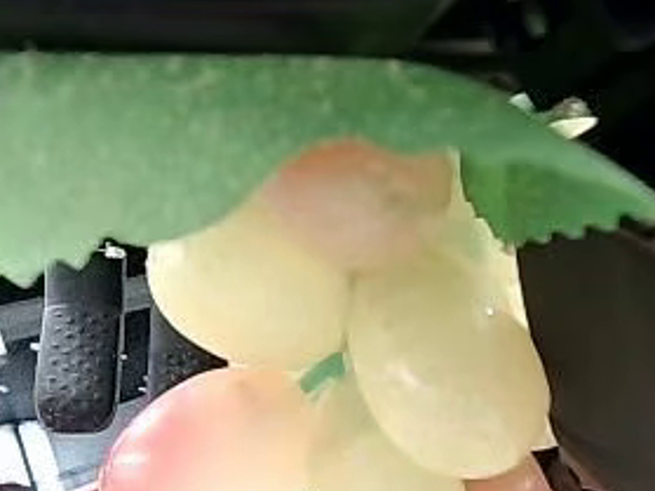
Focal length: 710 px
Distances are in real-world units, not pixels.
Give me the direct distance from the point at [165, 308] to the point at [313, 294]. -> 20mm
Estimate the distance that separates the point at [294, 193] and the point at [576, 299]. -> 31mm
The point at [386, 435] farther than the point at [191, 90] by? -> 32mm
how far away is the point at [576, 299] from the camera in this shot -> 77mm
